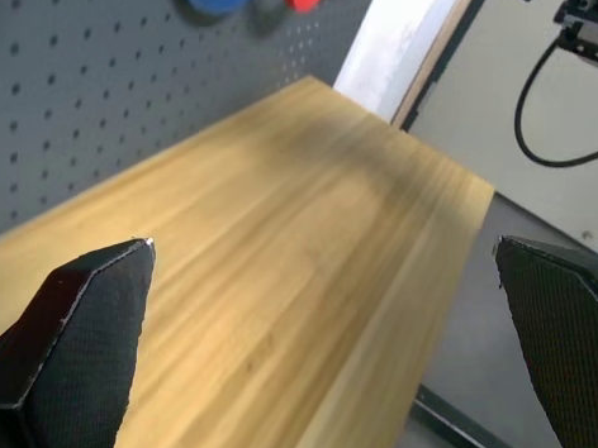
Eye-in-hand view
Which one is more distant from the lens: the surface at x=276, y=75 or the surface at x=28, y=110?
surface at x=276, y=75
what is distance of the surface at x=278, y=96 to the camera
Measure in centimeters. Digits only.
59.9
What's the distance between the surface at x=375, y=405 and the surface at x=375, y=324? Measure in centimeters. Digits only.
6.8
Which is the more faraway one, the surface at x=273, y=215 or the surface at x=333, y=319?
surface at x=273, y=215
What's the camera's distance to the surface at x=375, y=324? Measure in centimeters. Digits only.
38.2
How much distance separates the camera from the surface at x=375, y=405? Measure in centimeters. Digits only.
33.0
